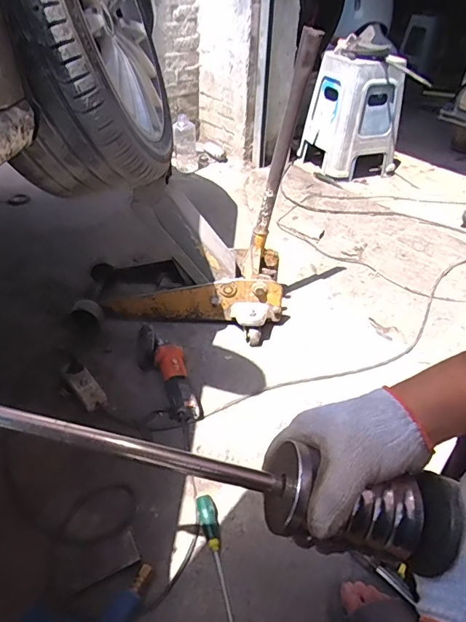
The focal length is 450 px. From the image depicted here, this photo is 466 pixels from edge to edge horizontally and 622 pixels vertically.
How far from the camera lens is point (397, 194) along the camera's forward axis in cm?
196.3

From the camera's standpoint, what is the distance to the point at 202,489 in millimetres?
873

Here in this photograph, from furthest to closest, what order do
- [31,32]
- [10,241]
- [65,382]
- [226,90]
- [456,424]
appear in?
[226,90]
[10,241]
[65,382]
[31,32]
[456,424]

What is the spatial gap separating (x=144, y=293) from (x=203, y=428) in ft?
1.462

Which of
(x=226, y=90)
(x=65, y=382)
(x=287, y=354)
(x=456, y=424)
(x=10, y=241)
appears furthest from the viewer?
(x=226, y=90)

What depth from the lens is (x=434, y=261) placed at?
4.857 ft

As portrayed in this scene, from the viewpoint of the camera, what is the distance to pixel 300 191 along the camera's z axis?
1906 mm

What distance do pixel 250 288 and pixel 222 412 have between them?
1.103 ft

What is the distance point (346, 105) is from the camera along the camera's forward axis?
2.023 m

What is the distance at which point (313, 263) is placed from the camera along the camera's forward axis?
152.2 cm

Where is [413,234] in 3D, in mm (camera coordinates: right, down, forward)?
(652, -274, 1625)

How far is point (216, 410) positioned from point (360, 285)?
26.10 inches

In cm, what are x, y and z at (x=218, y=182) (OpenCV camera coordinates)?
(-6.4, -58.1, 203.9)

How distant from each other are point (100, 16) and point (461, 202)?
1652mm

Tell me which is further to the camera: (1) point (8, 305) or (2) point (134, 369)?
(1) point (8, 305)

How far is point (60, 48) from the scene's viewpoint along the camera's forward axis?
0.659 m

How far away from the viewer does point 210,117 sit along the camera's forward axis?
7.585 feet

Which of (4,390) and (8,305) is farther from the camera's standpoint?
(8,305)

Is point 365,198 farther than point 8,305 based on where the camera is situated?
Yes

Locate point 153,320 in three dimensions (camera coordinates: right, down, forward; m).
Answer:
(-0.222, 0.025, 1.259)

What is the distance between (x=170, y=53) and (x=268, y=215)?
1483mm

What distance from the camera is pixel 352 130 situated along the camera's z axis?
204.7cm

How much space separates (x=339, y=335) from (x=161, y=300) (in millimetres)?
500
